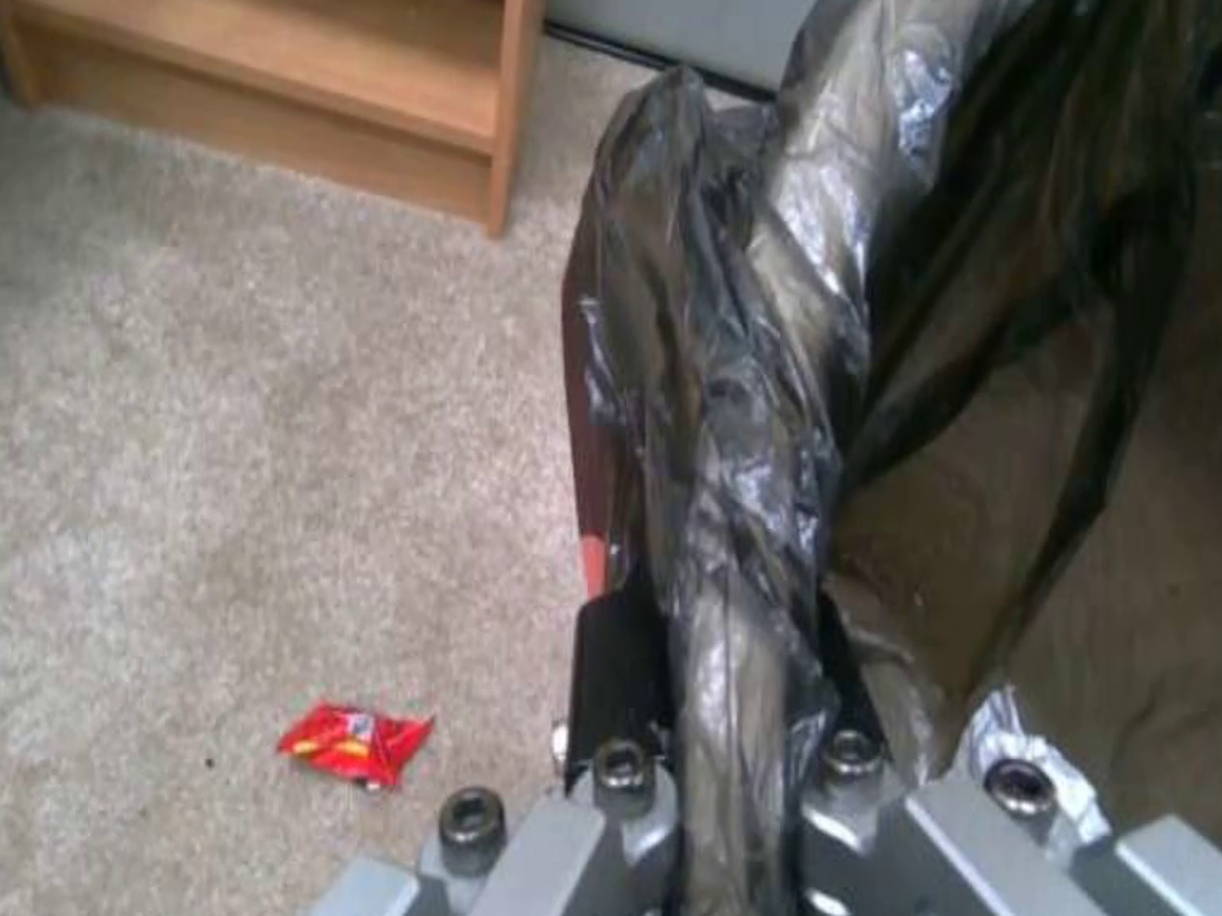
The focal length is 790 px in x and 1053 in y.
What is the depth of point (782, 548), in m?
0.11
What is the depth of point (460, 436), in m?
0.58
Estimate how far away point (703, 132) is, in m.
0.14
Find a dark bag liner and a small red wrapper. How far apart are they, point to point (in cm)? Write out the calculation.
Dark bag liner: at (732, 604), depth ~ 11.0 cm
Small red wrapper: at (356, 740), depth ~ 43.6 cm
Gap across the image ~ 17.9 cm
Depth gap = 43.6 - 11.0 = 32.6 cm
Distance = sqrt(gap across the image**2 + depth gap**2) = sqrt(17.9**2 + 32.6**2) = 37.2 cm
